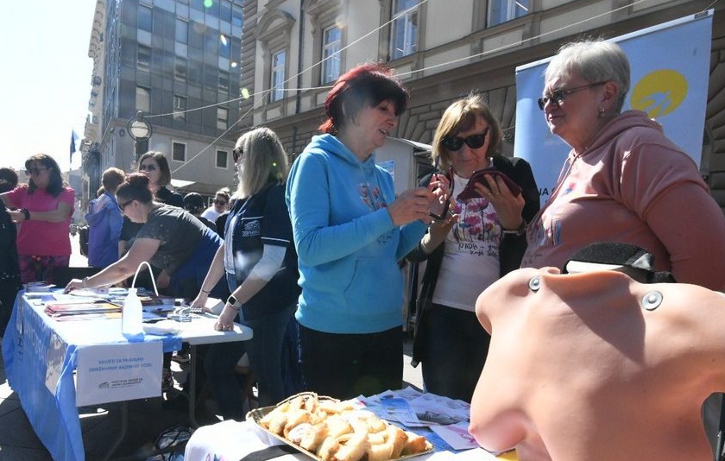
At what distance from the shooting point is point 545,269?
33.0 inches

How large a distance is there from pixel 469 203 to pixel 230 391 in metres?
1.57

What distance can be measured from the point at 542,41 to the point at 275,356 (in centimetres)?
817

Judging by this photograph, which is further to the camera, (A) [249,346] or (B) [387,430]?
(A) [249,346]

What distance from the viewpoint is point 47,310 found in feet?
8.20

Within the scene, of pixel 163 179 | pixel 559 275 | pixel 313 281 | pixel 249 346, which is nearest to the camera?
pixel 559 275

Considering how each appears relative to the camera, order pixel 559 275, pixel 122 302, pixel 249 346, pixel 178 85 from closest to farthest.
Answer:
1. pixel 559 275
2. pixel 249 346
3. pixel 122 302
4. pixel 178 85

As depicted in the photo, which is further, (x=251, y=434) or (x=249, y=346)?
(x=249, y=346)

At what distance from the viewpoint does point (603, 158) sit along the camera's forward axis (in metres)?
1.25

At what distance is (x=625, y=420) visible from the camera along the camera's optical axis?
0.65 m

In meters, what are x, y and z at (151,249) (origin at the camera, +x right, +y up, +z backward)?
(-1.27, -0.12, -2.97)

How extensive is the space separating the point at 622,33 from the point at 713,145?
2137 millimetres

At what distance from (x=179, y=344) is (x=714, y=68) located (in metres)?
7.68

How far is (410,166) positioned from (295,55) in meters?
9.53

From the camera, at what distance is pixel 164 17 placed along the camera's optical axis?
106ft

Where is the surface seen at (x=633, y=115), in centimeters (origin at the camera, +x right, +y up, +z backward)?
(64, 27, -131)

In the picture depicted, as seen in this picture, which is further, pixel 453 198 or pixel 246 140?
pixel 246 140

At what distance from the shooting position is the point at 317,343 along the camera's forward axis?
5.50 feet

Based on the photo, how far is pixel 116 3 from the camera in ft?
111

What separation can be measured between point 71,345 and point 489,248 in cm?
157

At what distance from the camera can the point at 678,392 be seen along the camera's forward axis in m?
0.63

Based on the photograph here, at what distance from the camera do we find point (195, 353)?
234 centimetres

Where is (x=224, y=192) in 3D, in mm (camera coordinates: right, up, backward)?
(-2194, 585, -7995)
